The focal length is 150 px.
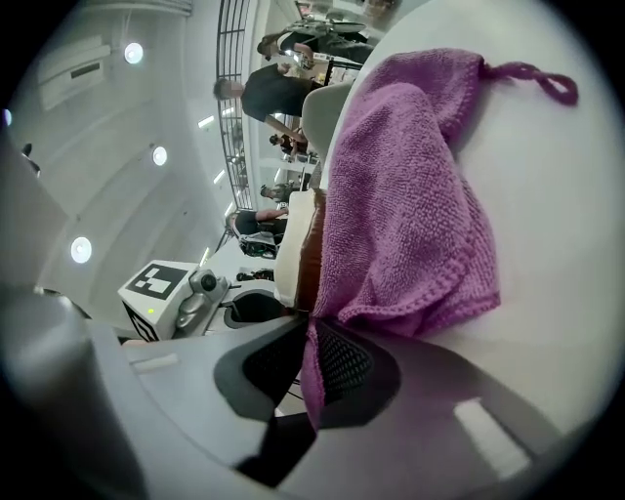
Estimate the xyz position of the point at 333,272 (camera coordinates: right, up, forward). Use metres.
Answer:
(0.013, -0.020, 0.094)

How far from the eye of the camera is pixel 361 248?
3.69 inches

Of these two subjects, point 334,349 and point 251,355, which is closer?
point 251,355

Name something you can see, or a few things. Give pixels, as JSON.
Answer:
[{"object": "purple cloth", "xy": [409, 204]}, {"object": "mug", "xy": [297, 248]}]

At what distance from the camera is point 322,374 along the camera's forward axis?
8.7 centimetres

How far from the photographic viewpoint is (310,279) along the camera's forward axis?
102mm

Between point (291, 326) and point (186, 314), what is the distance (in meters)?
0.108

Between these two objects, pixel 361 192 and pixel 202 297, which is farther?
pixel 202 297

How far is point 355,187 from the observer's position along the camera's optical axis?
0.298ft

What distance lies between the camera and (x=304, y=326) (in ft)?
0.323

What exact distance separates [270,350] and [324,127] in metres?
0.783

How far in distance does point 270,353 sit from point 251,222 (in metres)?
1.454

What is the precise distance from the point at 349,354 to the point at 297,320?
43 mm

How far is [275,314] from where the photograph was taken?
0.496 ft

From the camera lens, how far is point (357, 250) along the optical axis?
0.094 metres

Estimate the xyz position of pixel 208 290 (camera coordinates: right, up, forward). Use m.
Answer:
(-0.105, -0.048, 0.126)

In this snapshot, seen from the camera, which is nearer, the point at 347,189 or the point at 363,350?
the point at 363,350

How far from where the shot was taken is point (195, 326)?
106mm
